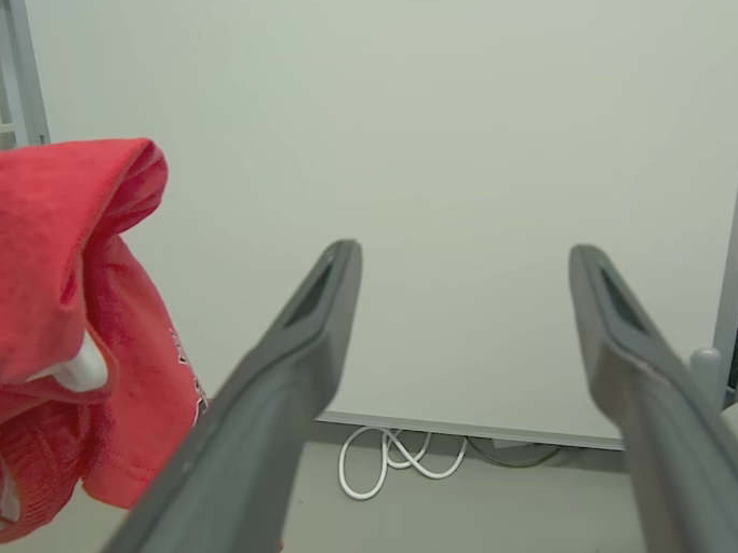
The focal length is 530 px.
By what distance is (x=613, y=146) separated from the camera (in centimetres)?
59.3

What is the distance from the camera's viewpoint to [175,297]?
2.907ft

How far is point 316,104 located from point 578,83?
13.09 inches

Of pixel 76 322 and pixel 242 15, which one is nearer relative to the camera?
pixel 76 322

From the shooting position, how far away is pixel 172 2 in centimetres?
70.1

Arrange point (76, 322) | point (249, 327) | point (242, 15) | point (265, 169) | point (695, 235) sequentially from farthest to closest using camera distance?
point (249, 327) > point (265, 169) > point (242, 15) > point (695, 235) > point (76, 322)

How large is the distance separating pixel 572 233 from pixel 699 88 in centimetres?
23.0

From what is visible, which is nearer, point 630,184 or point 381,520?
point 630,184

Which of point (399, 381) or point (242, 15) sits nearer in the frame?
point (242, 15)

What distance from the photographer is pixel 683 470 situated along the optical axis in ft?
0.196

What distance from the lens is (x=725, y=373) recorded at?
2.162ft

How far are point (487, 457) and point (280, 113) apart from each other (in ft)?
1.993

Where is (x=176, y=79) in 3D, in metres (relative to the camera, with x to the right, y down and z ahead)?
(-0.254, -0.264, 0.741)

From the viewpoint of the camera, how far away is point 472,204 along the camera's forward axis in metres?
0.678

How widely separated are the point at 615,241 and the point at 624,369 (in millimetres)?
626

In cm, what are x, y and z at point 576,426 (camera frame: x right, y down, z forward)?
(30.3, 22.3, 76.0)

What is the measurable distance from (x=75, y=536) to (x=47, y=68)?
0.645m

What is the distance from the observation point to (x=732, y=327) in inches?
24.94

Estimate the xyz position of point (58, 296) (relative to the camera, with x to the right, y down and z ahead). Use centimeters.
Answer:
(-8.6, 0.5, 16.5)

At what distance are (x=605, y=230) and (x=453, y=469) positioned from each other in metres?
0.446

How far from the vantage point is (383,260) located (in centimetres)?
75.1

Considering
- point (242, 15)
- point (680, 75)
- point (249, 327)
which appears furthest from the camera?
point (249, 327)

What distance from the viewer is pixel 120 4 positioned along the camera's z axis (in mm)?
726
